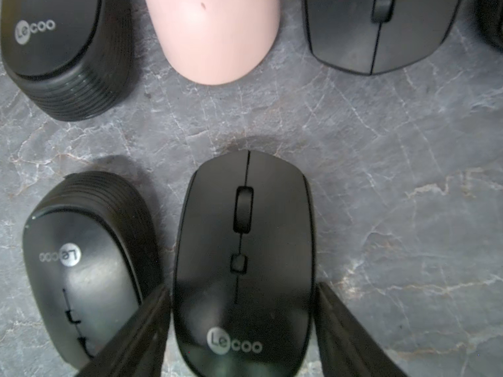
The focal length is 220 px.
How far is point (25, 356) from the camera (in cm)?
13.3
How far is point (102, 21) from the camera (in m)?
0.093
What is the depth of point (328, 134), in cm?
10.1
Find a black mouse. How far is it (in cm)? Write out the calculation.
Position in the image: (244, 263)
Opposite edges: (176, 261), (314, 266)
Apparent size = √((314 - 176)² + (266 - 261)²) = 138 px
Actual size ≈ 5.1 cm
Depth = focal length × actual size / apparent size = 220 × 5.1 / 138 = 8.1 cm
